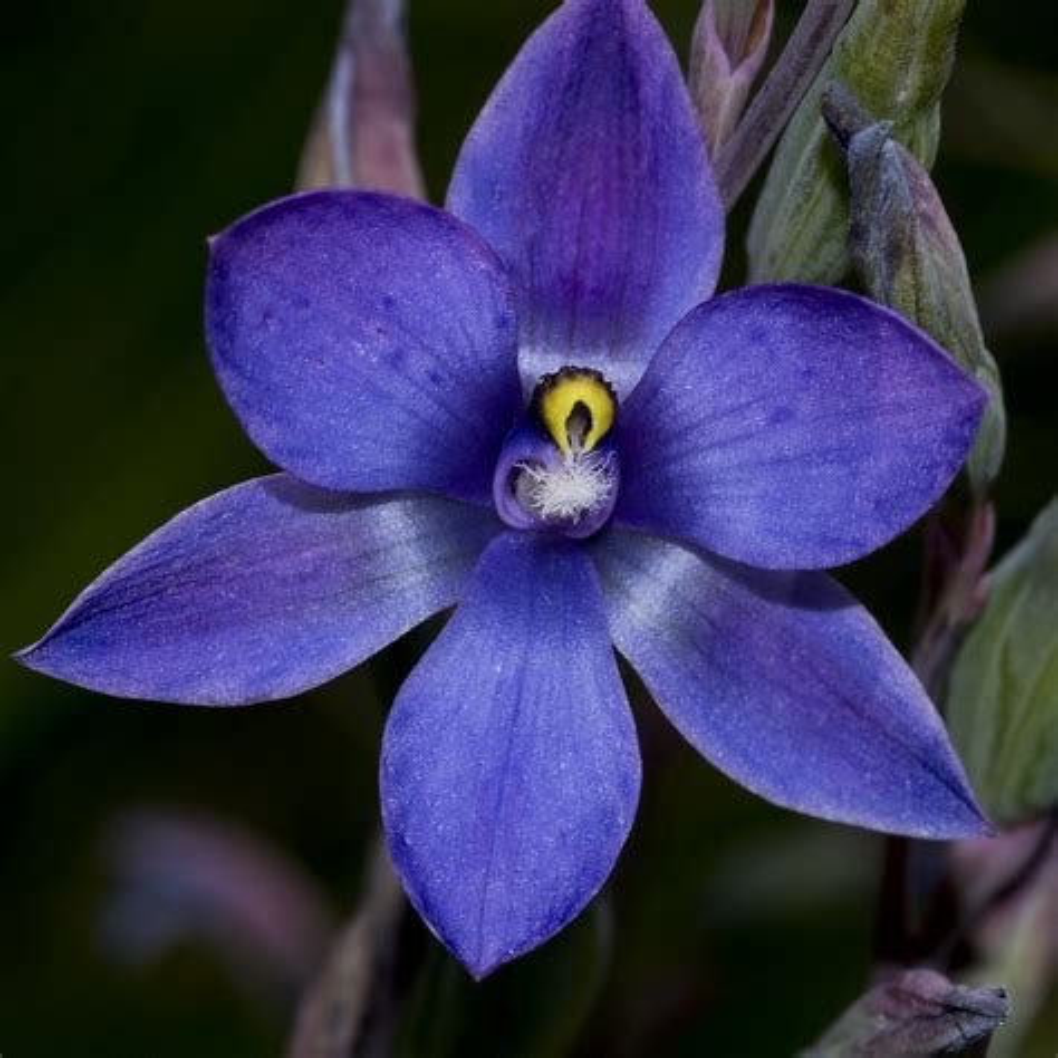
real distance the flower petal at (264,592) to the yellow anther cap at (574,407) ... 1.4 cm
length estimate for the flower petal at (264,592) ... 1.8 cm
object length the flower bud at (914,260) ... 1.5 cm
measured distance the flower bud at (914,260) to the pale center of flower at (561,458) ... 1.5 cm
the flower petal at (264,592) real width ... 0.7 cm
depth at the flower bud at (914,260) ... 11.4 cm
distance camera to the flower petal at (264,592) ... 11.5 cm
